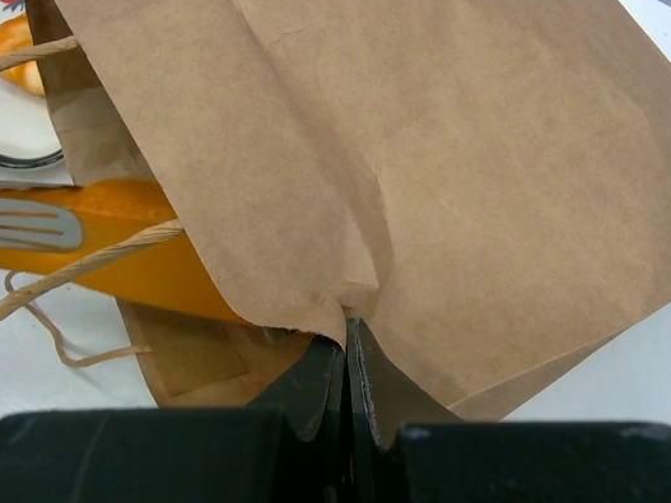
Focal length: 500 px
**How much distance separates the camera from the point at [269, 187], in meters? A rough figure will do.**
Around 0.14 m.

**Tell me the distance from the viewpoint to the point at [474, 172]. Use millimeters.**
Approximately 194 mm.

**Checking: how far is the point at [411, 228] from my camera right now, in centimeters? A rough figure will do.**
Estimated at 18 cm.

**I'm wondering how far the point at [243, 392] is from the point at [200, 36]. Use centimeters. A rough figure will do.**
It comes to 16 cm.

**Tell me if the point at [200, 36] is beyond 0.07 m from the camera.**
yes

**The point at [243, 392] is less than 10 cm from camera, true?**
no

